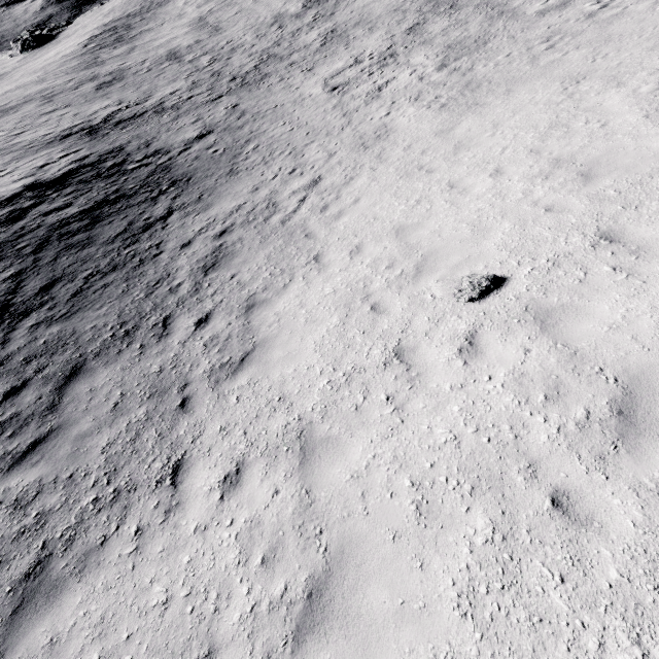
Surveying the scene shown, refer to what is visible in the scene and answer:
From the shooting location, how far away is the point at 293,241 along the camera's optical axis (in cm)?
967

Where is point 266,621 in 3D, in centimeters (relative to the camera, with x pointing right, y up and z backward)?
(-70, -322, -364)

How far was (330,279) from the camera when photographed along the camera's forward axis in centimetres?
788

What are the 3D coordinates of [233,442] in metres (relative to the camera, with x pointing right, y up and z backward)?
(-1.58, -1.84, -5.39)

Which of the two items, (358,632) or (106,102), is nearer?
(358,632)

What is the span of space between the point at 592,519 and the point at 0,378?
10.9 m

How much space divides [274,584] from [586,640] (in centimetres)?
304

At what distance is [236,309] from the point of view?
26.2 feet

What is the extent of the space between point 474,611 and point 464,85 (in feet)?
56.6

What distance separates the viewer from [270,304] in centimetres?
786

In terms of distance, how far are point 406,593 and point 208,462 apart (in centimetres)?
335

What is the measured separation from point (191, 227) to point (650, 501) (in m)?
12.7

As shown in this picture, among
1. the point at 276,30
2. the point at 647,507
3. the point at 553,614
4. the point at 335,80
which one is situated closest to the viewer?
the point at 553,614

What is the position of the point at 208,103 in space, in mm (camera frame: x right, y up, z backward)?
(-8004, 14951, -21797)

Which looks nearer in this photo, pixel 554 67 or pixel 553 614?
pixel 553 614

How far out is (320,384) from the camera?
5.69m

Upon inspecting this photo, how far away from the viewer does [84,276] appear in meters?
10.1

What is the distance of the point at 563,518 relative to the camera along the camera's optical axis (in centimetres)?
341

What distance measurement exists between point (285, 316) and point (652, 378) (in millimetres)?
6005

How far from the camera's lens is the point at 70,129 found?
72.6 ft

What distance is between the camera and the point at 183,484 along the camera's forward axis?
5.12m

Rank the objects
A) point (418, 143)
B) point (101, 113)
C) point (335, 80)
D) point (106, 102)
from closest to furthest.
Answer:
point (418, 143) < point (335, 80) < point (101, 113) < point (106, 102)

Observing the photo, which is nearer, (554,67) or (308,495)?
(308,495)
